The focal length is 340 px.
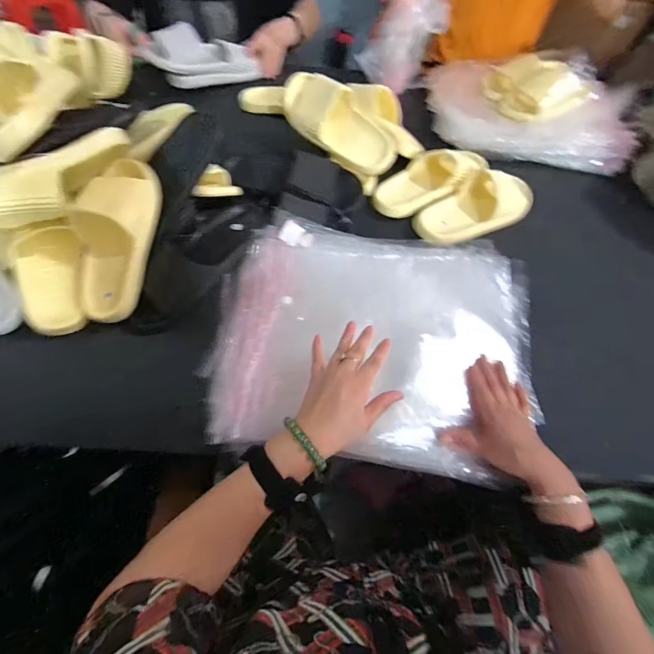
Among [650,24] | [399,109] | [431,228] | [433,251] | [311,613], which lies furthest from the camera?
[650,24]

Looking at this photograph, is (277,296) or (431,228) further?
(431,228)

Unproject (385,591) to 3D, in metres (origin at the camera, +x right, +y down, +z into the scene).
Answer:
(0.062, 0.281, 0.364)

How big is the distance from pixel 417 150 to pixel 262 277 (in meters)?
0.450

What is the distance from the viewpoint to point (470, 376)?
1.595 ft

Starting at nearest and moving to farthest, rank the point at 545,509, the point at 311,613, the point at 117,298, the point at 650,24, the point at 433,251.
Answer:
the point at 311,613 → the point at 545,509 → the point at 117,298 → the point at 433,251 → the point at 650,24

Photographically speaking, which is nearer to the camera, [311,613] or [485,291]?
[311,613]

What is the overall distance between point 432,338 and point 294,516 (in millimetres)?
379

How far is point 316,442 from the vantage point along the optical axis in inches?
14.30

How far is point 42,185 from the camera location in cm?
45.9

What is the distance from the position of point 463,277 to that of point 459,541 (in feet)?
1.405

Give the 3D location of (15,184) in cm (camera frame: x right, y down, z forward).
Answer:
(-40.0, -18.3, 43.9)

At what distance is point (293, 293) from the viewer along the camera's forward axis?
52.2cm

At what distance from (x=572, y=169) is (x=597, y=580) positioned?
0.771 metres

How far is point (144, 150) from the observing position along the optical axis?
1.792 feet

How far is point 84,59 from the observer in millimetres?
594

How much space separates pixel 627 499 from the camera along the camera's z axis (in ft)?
2.514

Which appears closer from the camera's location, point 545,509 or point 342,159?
point 545,509

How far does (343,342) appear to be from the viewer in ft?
1.428

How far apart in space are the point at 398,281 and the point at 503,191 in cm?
28.3

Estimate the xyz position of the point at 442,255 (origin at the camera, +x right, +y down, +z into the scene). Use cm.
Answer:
(19.5, -12.1, 57.4)

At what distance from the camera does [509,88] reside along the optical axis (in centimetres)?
79.2

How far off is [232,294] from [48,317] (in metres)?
0.262
